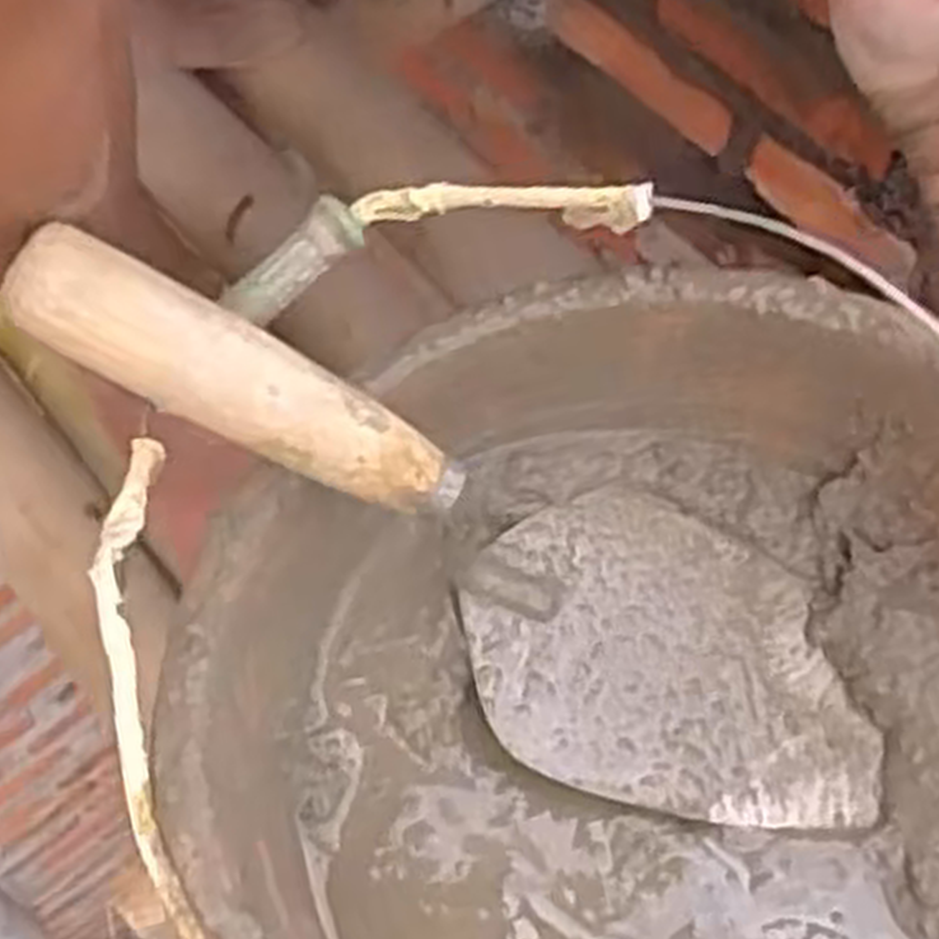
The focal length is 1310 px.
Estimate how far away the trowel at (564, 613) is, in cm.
36.3
